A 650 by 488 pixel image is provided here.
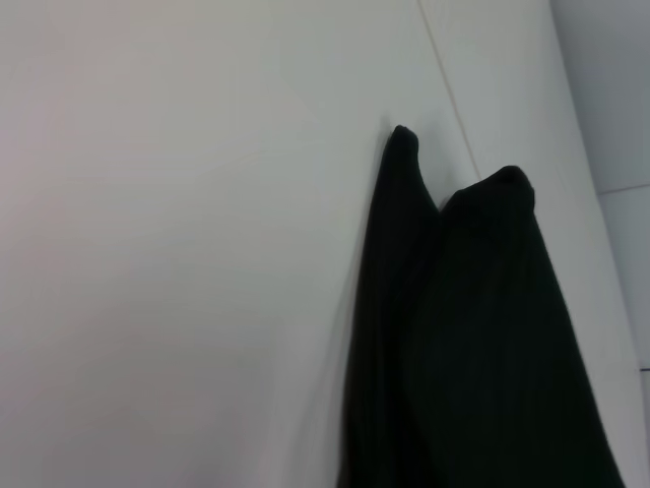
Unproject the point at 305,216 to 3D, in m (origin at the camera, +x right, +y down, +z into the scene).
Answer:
(-0.004, -0.010, 0.199)

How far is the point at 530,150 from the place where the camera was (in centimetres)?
55.4

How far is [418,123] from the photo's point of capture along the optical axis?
31.2cm

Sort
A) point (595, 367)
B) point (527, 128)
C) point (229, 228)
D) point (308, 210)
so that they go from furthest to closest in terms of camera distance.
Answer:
point (595, 367) → point (527, 128) → point (308, 210) → point (229, 228)

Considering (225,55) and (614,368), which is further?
(614,368)

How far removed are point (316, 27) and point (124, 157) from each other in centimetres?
11.8

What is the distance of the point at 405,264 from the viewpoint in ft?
0.86

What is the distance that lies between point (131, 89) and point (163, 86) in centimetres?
1.1

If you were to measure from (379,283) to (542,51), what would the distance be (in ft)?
1.92

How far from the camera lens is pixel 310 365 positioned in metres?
0.19

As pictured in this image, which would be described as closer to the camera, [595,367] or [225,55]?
[225,55]

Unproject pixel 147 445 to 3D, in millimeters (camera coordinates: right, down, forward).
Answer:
(-35, 41, 128)

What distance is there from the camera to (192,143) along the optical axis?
15.5cm

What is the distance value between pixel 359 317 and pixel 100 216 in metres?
0.12

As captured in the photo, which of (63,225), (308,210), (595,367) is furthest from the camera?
(595,367)

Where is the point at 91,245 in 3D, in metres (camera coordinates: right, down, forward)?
(-0.045, 0.000, 0.123)

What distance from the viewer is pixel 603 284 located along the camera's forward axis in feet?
2.82

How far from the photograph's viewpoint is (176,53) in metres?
0.15

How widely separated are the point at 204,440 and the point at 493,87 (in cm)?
39.2

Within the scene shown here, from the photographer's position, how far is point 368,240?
237 mm

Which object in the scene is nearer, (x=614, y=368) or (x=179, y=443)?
(x=179, y=443)

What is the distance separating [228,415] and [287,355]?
31 mm

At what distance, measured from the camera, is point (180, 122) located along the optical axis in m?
0.15
